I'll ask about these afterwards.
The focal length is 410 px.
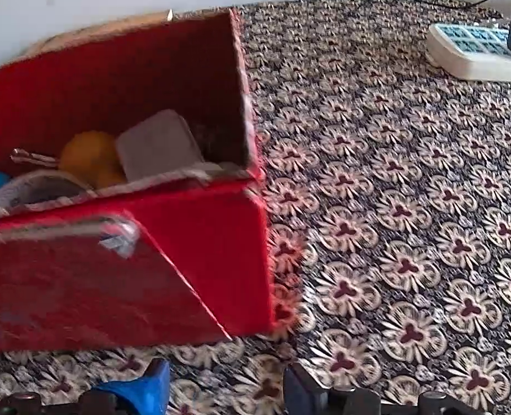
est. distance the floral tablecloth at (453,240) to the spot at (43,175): 28.9 cm
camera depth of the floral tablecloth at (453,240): 28.3 cm
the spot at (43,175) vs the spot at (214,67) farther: the spot at (214,67)
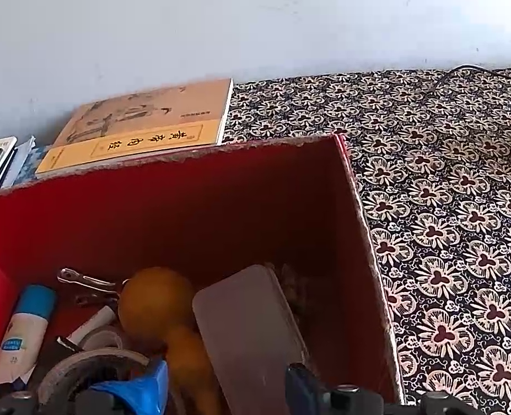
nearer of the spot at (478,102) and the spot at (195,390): the spot at (195,390)
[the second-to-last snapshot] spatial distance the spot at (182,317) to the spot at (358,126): 25.2 cm
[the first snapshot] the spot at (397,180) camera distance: 32.7 cm
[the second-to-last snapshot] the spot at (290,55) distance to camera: 48.2 cm
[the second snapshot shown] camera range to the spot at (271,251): 29.2 cm
